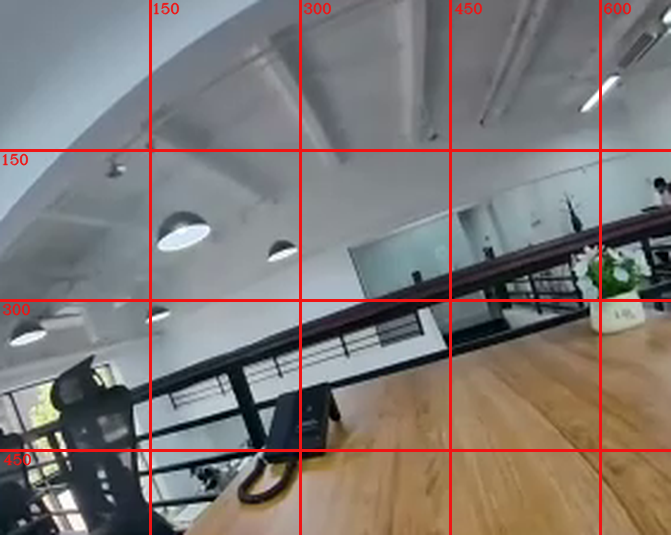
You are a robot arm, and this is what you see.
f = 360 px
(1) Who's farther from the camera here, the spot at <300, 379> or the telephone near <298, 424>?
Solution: My answer is the spot at <300, 379>.
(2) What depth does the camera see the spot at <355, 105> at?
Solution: Depth: 5.03 m.
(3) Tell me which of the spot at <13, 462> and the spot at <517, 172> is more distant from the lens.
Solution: The spot at <517, 172> is more distant.
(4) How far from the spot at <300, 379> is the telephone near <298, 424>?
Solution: About 5.63 m.
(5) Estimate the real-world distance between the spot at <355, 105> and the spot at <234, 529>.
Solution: 5.30 m or so.
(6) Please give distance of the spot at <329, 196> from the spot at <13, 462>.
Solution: 5.75 m or so.
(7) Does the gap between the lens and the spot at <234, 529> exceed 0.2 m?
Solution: yep
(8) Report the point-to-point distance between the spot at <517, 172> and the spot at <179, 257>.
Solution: About 5.88 m apart.
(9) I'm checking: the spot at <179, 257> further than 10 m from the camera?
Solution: nope
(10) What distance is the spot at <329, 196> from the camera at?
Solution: Looks like 6.32 m.
